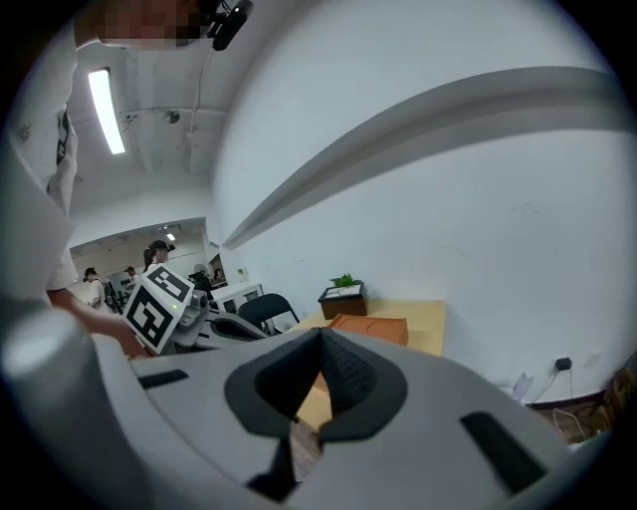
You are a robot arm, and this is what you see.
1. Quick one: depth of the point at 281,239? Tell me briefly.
I'd estimate 1.31 meters.
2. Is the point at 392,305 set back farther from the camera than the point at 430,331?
Yep
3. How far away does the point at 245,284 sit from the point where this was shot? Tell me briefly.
It's 2.08 meters away.
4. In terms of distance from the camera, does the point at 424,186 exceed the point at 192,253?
Nope
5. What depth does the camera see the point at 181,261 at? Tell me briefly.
Depth: 4.01 meters.
